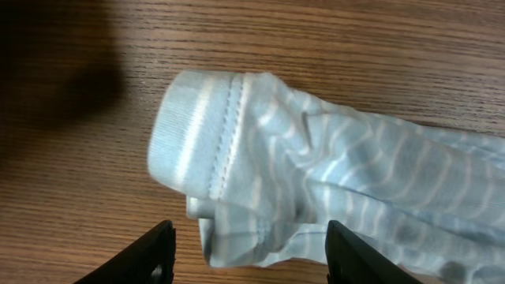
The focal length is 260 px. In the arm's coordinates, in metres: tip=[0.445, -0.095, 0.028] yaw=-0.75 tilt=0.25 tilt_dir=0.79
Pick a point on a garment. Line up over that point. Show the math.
Garment: at (285, 162)
Going straight down, the gripper lands at: (250, 193)
Offset right in the image ≈ 0.014 m
Offset up in the image ≈ 0.024 m
Image right, in the arm's axes = (cos(yaw), sin(yaw)) = (cos(-0.75), sin(-0.75)) = (0.732, -0.682)
Image up, in the arm's axes = (-sin(yaw), cos(yaw)) = (0.682, 0.732)
Move = offset right * image right + offset up * image up = 0.014 * (0.732, -0.682) + 0.024 * (0.682, 0.732) = (0.027, 0.008) m
Goal = tip + move = (0.445, -0.095) + (0.027, 0.008) = (0.472, -0.087) m
Length of the move = sqrt(0.027^2 + 0.008^2) = 0.028 m
Lined up already (within 0.02 m)? 0.028 >= 0.02, so no
